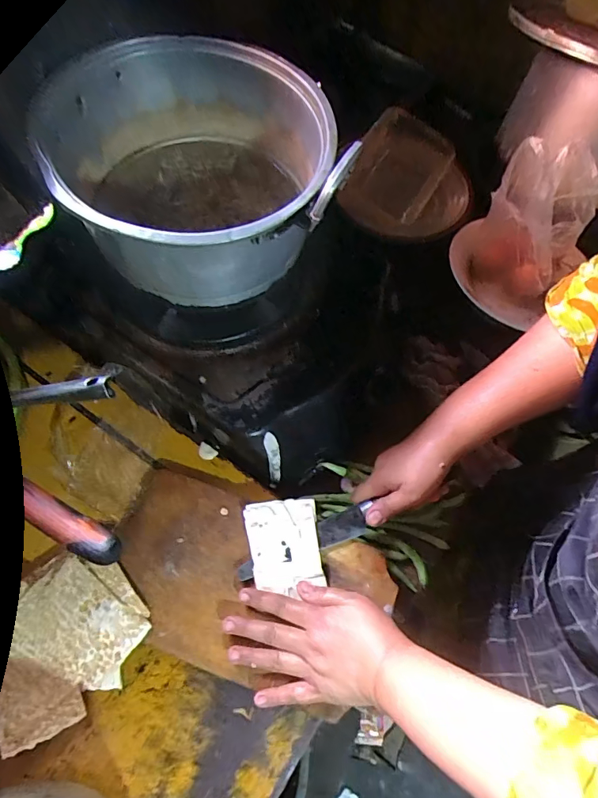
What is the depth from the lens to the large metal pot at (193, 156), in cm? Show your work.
Edge pixels: (28, 141), (361, 143)
Actual size across the view ≈ 30.3 cm
Size in the image = √((361 - 28)² + (143 - 141)²) = 333 px
Focal length ≈ 440 px
Depth = focal length × actual size / size in the image = 440 × 30.3 / 333 = 40.0 cm
